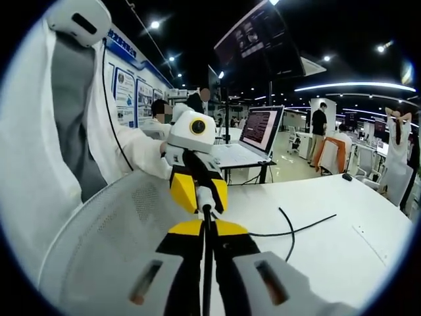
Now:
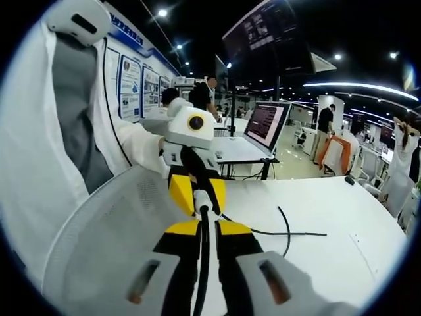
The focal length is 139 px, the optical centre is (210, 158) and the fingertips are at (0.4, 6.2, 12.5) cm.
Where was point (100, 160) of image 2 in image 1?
[93, 168]
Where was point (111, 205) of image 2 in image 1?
[111, 210]
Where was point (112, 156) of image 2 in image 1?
[107, 163]
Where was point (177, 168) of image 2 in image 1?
[179, 168]
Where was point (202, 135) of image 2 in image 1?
[204, 139]
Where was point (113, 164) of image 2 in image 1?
[107, 171]
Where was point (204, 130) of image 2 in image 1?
[206, 133]
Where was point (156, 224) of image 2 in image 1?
[156, 230]
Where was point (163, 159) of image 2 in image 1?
[165, 160]
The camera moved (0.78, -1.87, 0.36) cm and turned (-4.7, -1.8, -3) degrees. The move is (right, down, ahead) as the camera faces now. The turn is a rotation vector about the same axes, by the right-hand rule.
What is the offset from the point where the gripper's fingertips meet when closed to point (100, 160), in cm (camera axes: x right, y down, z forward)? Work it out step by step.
Same point in image 1: (93, 168)
Lens distortion: too large to triangulate
Estimated depth ≈ 20.5 cm
Right of the camera ≈ -21.2 cm
Down from the camera ≈ 0.5 cm
From the fingertips = (right, down, depth) - fingertips = (-21.2, 0.5, 20.5) - (0.4, 6.2, 12.5) = (-21.6, -5.7, 8.0) cm
Is that point where the fingertips would close? no
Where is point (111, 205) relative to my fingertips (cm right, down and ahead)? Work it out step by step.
Same point in image 1: (111, 210)
Lens distortion: too large to triangulate
Estimated depth ≈ 17.4 cm
Right of the camera ≈ -16.1 cm
Down from the camera ≈ 7.7 cm
From the fingertips = (right, down, depth) - fingertips = (-16.1, 7.7, 17.4) - (0.4, 6.2, 12.5) = (-16.5, 1.5, 4.9) cm
Is that point where the fingertips would close? no
